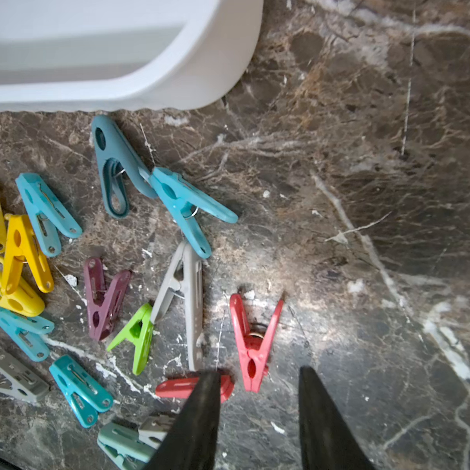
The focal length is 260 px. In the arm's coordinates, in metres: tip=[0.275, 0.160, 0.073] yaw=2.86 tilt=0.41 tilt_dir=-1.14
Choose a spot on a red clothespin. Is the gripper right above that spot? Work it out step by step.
Red clothespin: pixel (253, 338)
Where the gripper would land: (289, 308)
Offset right in the image ≈ -0.021 m
Offset up in the image ≈ -0.020 m
Image right, in the arm's axes = (cos(yaw), sin(yaw)) = (cos(2.86), sin(2.86)) = (-0.961, 0.278)
Image up, in the arm's axes = (-sin(yaw), cos(yaw)) = (-0.278, -0.961)
Move = offset right * image right + offset up * image up = -0.021 * (-0.961, 0.278) + (-0.020) * (-0.278, -0.961) = (0.026, 0.013) m
Goal = tip + move = (0.275, 0.160) + (0.026, 0.013) = (0.301, 0.173) m
Distance to move = sqrt(0.026^2 + 0.013^2) = 0.029 m
Lined up (within 0.02 m)? 0.029 >= 0.02, so no
